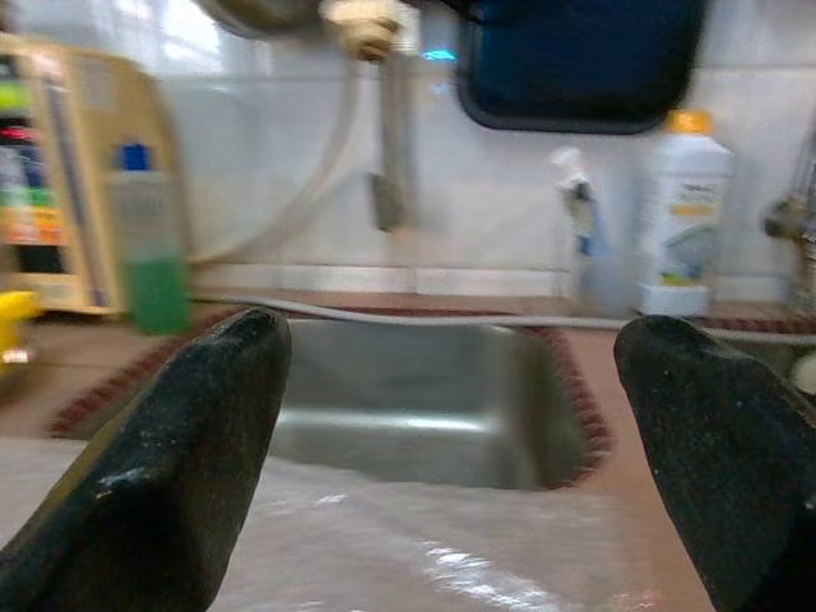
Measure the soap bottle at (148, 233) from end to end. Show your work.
Real size ≈ 19.7 cm
Edge pixels: (136, 141), (161, 332)
Size in pixels = √((161 - 136)² + (332 - 141)²) = 193 px
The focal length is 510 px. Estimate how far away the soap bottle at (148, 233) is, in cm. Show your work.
Distance = focal length · real size / size in pixels = 510 · 19.7 / 193 = 52.1 cm
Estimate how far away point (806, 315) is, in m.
0.574
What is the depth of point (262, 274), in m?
0.701
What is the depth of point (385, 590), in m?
0.211
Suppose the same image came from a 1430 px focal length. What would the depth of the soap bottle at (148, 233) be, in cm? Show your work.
Distance = focal length · real size / size in pixels = 1430 · 19.7 / 193 = 146.0 cm
